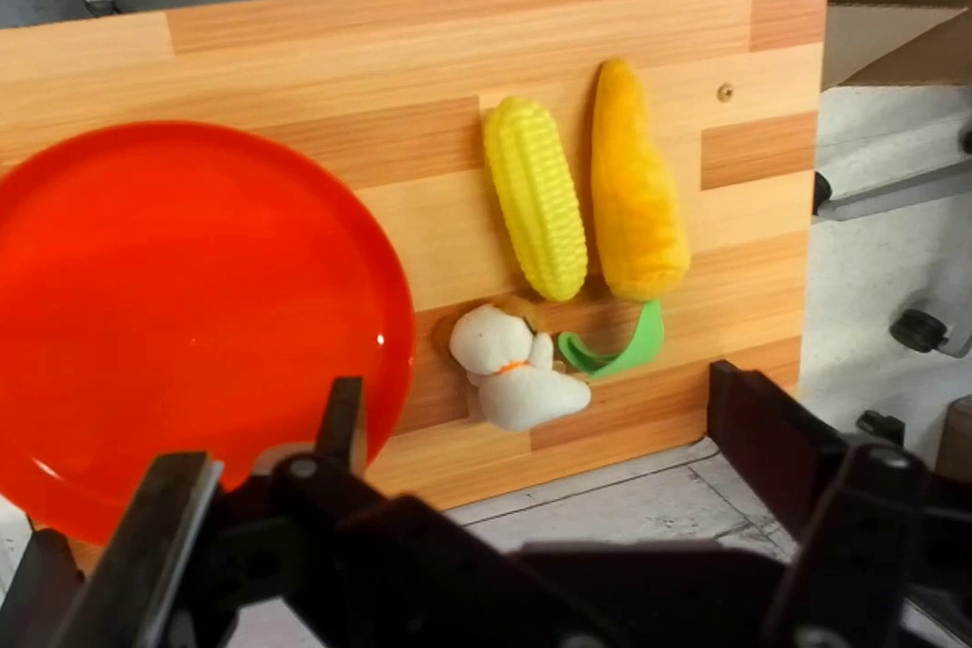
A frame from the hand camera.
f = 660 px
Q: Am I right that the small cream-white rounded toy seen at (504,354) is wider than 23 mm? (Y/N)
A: Y
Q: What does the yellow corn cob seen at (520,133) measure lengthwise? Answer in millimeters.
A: 90
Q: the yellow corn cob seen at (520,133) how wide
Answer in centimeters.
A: 3.1
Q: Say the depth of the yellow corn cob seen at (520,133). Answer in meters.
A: 0.271
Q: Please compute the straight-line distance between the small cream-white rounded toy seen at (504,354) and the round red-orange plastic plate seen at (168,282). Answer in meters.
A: 0.149
